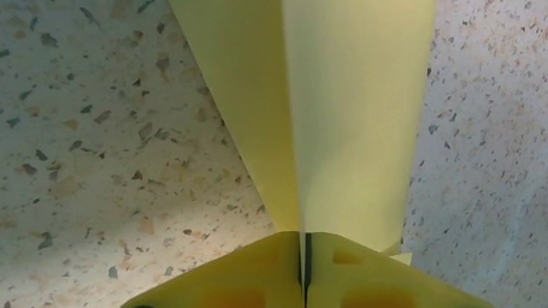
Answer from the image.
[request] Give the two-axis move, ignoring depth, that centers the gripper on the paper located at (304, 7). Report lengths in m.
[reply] Left: 0.001 metres, up: 0.041 metres
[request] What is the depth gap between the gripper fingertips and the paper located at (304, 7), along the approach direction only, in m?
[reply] About 0.033 metres
